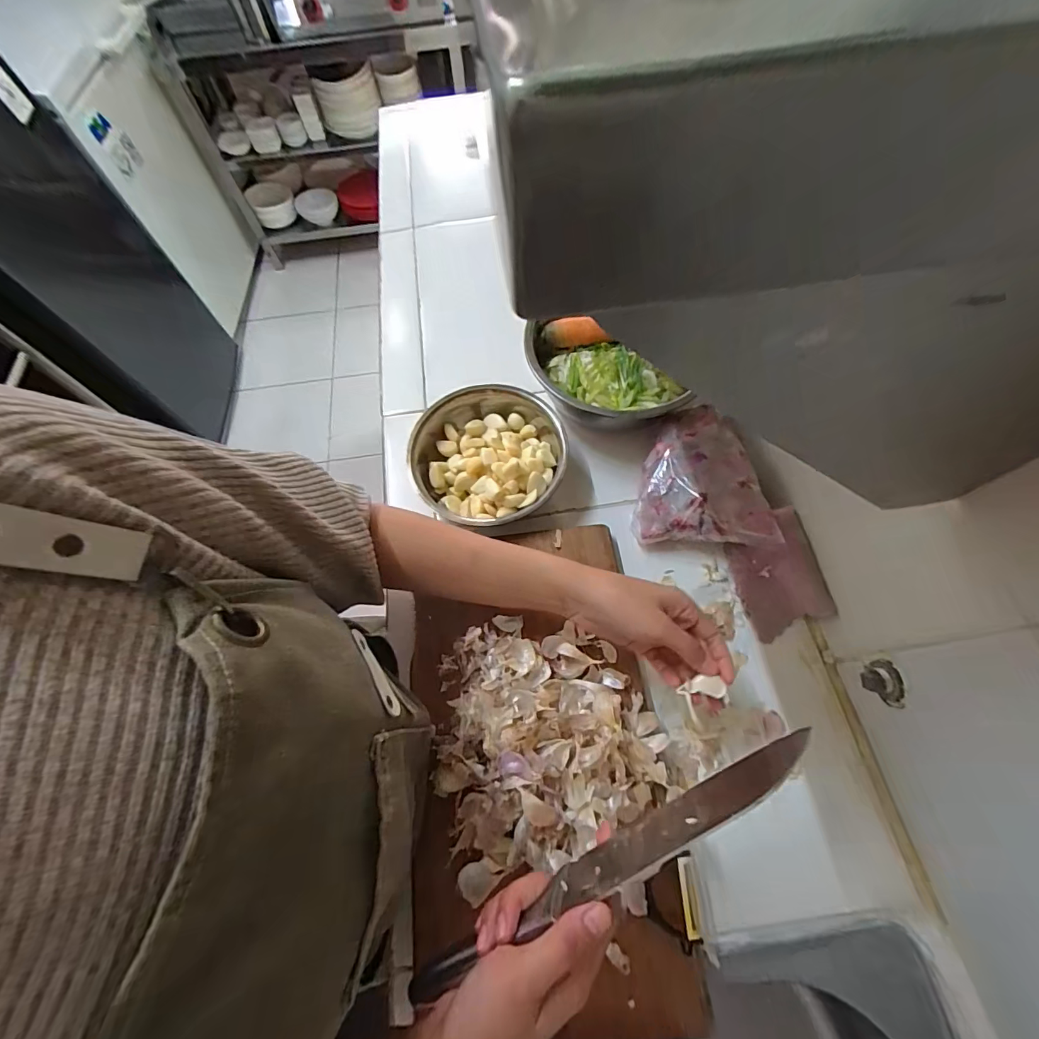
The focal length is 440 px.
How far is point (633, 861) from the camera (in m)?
0.258
